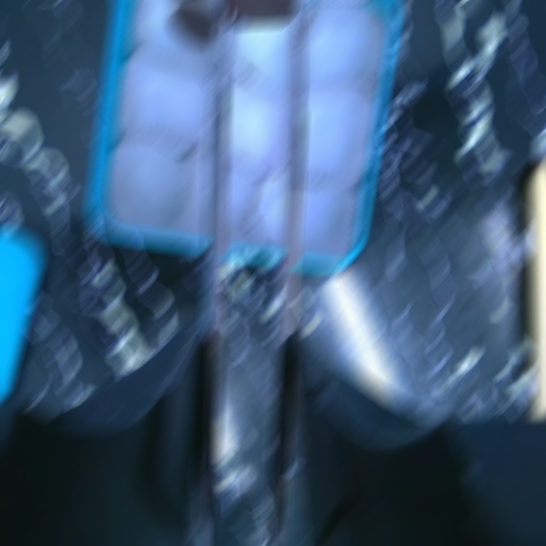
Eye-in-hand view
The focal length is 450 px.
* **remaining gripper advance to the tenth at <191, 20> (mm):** 261
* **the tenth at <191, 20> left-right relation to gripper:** left
